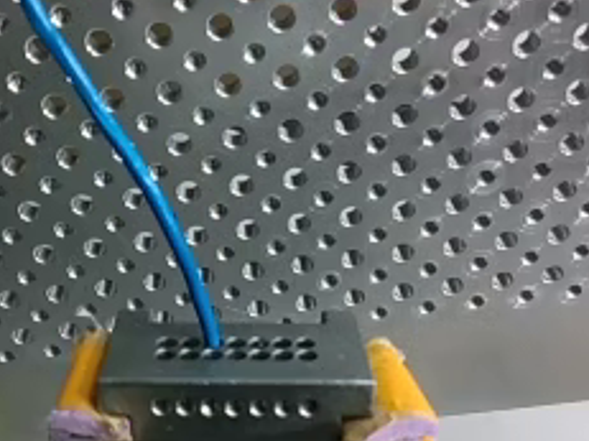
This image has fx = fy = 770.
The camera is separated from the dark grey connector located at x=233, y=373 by 0.104 m.
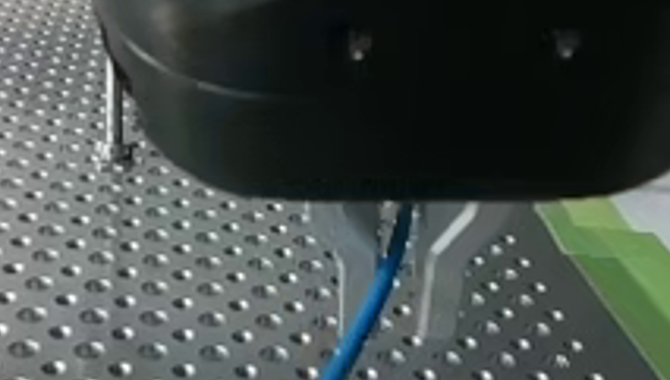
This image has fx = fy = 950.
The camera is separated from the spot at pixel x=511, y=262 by 0.395 m.
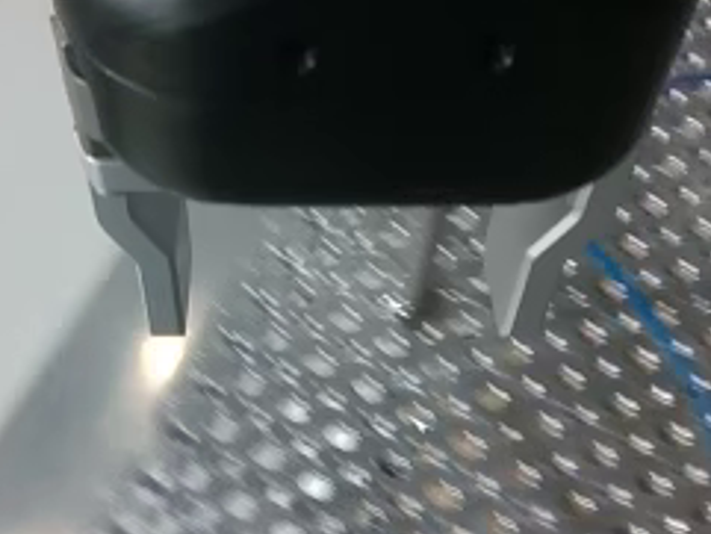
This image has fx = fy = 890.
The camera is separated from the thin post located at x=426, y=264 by 0.346 m.
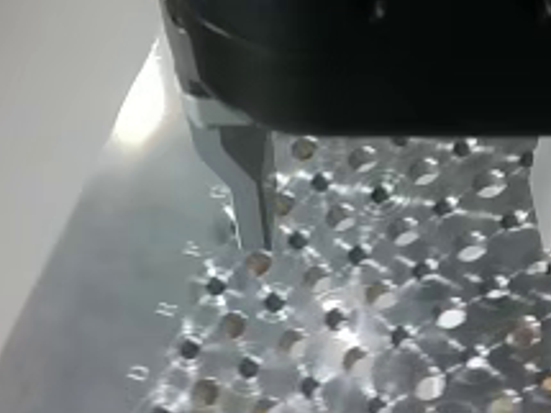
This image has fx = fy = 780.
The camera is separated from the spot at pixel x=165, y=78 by 0.277 m.
